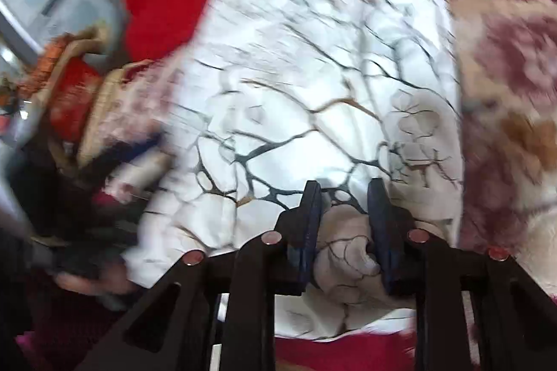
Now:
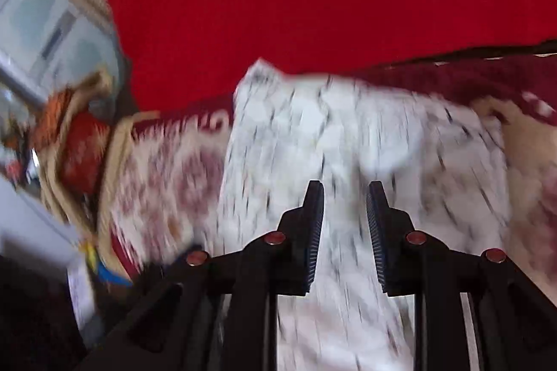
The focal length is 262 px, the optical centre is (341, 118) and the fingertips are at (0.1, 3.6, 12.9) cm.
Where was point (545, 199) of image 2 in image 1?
[491, 31]
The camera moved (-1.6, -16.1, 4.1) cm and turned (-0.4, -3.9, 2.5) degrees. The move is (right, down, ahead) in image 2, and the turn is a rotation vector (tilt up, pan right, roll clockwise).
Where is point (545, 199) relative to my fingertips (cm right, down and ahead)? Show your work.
In image 1: (491, 31)
Lens distortion: too large to triangulate
Depth ≈ 16.4 cm
Right of the camera ≈ 17.4 cm
Down from the camera ≈ 6.9 cm
From the fingertips = (right, down, depth) - fingertips = (17.4, 6.9, 16.4) - (0.1, 3.6, 12.9) = (17.3, 3.3, 3.5) cm
Between the fingers? no
